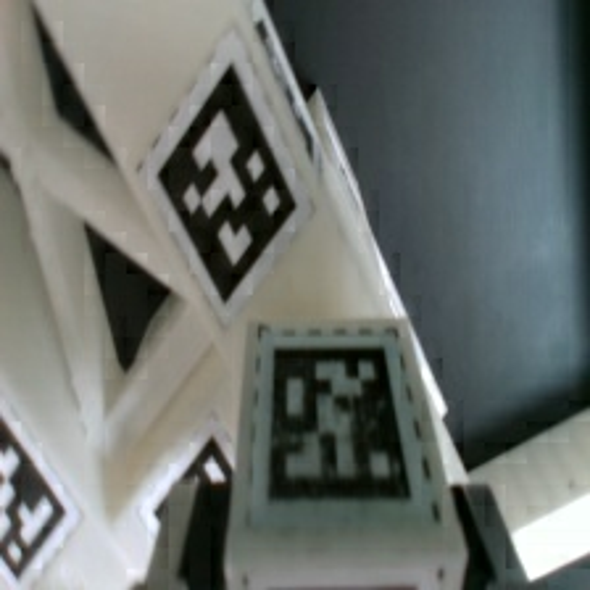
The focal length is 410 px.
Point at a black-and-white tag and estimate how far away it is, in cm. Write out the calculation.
Pixel: (222, 175)
Edge pixels: (162, 207), (285, 153)
Size in pixels = √((285 − 162)² + (207 − 153)²) = 134 px
Actual size ≈ 2.6 cm
Distance from the camera = focal length × actual size ÷ size in pixels = 410 × 2.6 ÷ 134 = 8.0 cm
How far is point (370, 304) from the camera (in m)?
0.09
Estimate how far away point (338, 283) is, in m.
0.09
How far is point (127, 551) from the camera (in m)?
0.11
